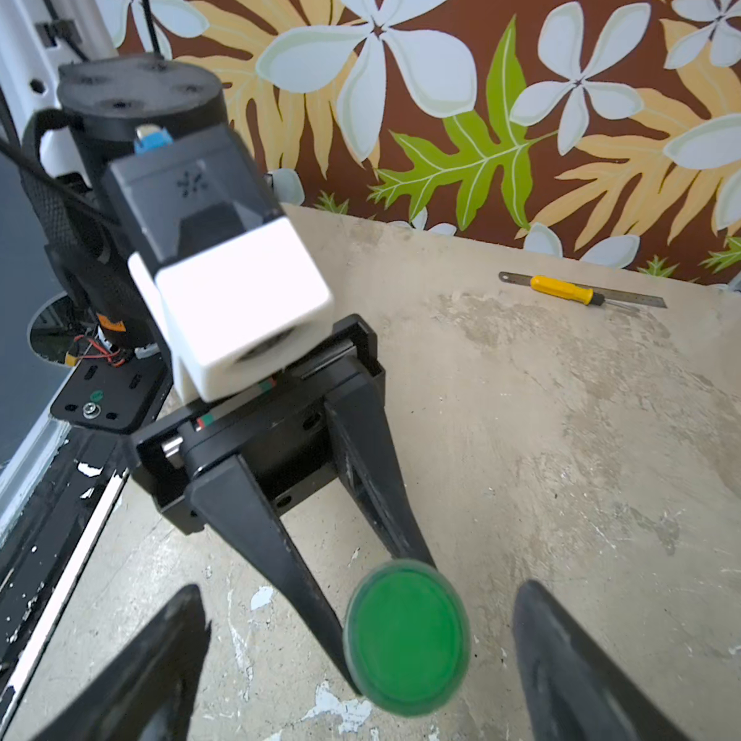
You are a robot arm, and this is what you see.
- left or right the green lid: Right
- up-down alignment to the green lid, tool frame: Down by 17 mm
